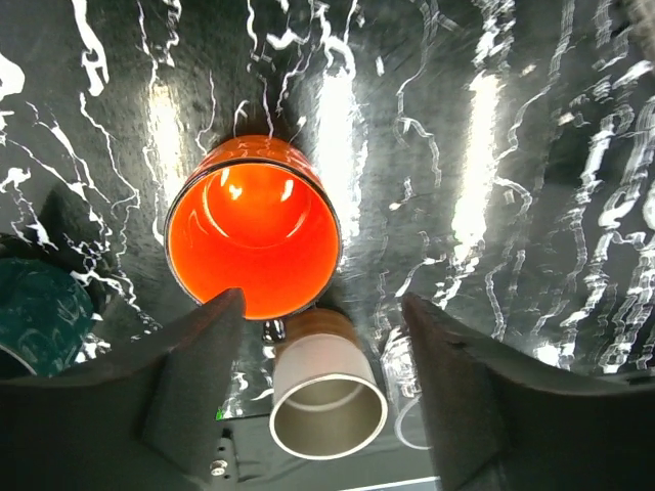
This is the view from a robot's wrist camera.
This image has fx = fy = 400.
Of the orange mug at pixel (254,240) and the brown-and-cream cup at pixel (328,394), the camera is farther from the brown-and-cream cup.
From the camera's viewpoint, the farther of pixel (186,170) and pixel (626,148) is pixel (626,148).
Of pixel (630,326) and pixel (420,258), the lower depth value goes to pixel (420,258).
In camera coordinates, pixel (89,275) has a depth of 281 mm.
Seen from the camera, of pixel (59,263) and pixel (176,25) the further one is pixel (59,263).
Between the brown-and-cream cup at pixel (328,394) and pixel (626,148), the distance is 299 mm.
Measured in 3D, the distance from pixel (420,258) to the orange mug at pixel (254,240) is 130 mm.
